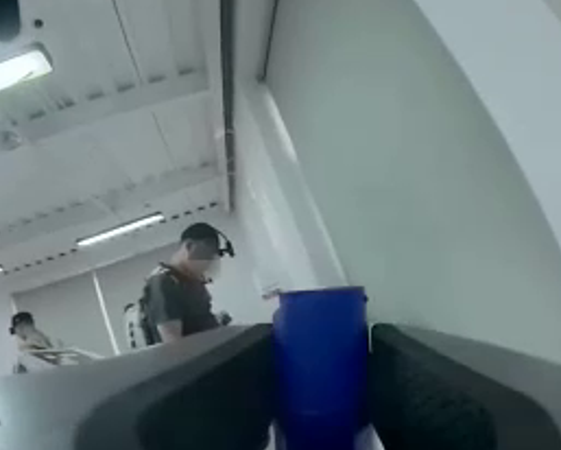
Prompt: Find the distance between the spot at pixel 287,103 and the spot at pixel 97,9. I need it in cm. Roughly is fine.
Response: 124 cm

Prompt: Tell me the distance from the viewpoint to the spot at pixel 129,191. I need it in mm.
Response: 3742 mm

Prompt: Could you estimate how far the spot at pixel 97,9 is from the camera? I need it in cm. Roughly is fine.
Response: 148 cm

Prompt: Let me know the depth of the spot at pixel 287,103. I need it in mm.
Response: 1902 mm

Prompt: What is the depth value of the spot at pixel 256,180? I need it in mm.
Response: 2675 mm

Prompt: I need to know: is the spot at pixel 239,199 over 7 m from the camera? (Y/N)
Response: N

